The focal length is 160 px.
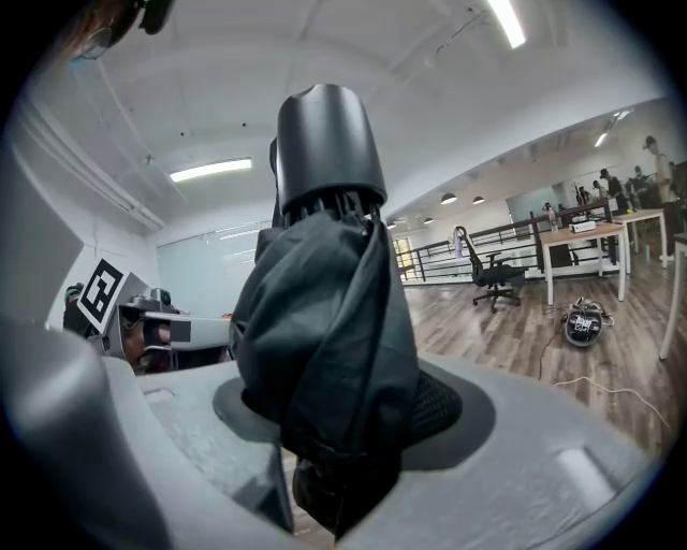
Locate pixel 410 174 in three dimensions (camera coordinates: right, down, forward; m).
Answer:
(1.618, -2.428, 3.578)

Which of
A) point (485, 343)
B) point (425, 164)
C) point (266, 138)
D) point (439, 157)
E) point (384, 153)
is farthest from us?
point (384, 153)

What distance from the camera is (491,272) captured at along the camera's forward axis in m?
1.740

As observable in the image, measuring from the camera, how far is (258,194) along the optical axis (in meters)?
3.157

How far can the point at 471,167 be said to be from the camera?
7.657ft

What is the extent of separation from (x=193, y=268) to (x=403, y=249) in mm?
5228

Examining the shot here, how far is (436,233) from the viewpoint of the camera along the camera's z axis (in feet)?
13.739

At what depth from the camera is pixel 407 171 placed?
3.600 meters

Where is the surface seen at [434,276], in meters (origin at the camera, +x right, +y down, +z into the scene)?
(2.236, 0.134, 3.833)

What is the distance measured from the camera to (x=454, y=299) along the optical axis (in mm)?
2516

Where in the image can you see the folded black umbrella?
(323, 334)

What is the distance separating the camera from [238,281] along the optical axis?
2887 millimetres

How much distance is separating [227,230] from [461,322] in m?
4.306

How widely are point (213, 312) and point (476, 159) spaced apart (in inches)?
228.64

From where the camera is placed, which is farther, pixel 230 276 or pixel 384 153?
pixel 384 153

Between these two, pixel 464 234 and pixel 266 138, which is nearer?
pixel 464 234

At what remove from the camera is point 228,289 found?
278.2 centimetres

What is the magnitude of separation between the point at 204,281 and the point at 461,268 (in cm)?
544.6
